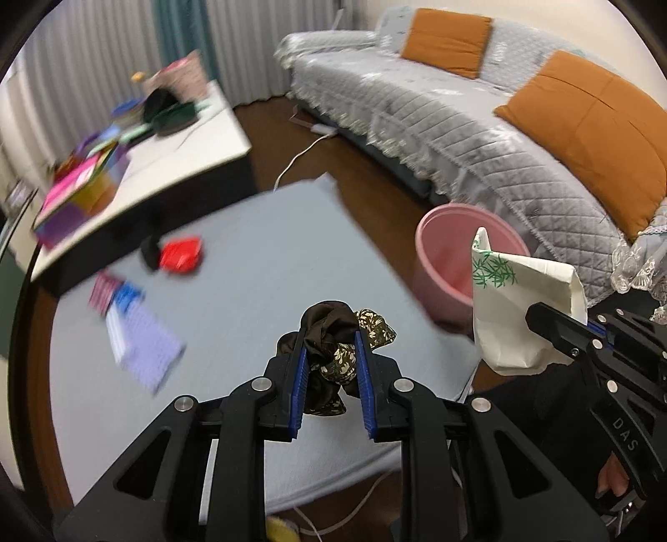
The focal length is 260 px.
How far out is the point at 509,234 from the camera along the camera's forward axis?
0.45 m

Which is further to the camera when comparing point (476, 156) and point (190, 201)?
point (476, 156)

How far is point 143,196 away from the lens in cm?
33.8

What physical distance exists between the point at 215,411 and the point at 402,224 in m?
0.85

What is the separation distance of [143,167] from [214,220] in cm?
23.9

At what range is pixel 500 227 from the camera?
0.46 m

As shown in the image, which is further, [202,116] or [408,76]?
[408,76]

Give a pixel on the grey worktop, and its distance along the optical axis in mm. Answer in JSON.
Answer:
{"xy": [250, 271], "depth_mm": 360}

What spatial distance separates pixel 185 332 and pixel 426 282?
1.267ft

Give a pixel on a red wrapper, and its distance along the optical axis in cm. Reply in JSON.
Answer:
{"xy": [182, 254], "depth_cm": 35.2}

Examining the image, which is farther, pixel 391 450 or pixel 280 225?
pixel 280 225

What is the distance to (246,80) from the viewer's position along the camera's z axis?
157.3cm

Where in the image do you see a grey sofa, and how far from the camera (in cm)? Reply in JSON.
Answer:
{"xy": [459, 121], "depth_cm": 52.1}

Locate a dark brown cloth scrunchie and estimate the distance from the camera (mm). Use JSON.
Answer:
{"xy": [334, 334], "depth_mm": 111}

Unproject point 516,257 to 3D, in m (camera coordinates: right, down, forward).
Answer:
(0.100, -0.008, 0.116)

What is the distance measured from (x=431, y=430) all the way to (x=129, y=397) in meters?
0.39

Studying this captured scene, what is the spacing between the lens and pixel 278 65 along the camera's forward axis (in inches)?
61.93

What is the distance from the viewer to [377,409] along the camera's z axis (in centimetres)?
7.0

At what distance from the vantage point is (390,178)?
3.260 ft

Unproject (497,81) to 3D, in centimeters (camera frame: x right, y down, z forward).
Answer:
(76.1, -88.6, 75.4)

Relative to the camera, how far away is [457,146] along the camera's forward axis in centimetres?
56.7
